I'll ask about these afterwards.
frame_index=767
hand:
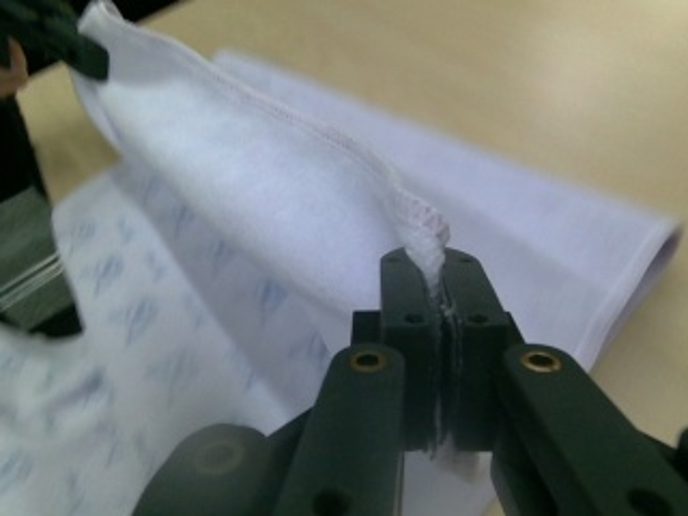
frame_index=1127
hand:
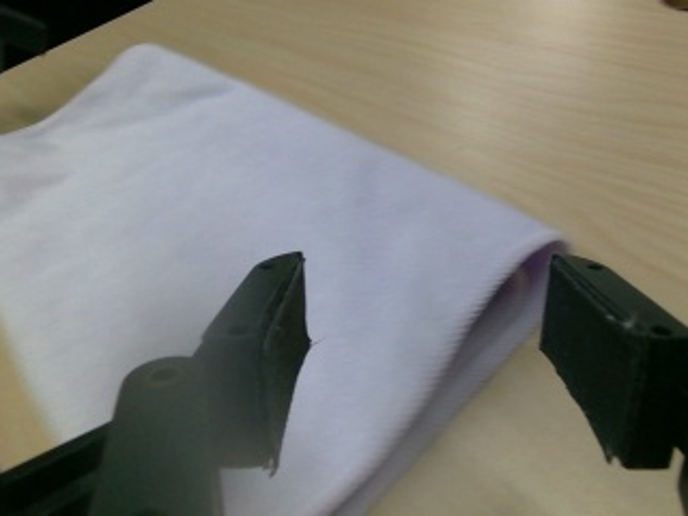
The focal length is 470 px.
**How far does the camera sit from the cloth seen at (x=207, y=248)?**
26.6 cm.

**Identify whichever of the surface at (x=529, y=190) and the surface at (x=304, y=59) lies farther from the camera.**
The surface at (x=304, y=59).

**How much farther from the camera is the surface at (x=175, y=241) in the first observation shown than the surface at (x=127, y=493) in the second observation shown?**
27.2 cm.

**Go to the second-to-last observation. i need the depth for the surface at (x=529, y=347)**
7.1 cm.

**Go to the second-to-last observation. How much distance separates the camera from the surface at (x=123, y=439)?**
24.4 cm.

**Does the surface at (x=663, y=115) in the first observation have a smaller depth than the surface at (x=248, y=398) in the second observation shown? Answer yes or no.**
No.

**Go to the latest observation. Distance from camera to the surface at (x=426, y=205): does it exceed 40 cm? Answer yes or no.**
No.

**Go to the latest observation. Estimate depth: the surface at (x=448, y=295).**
20.4 cm.

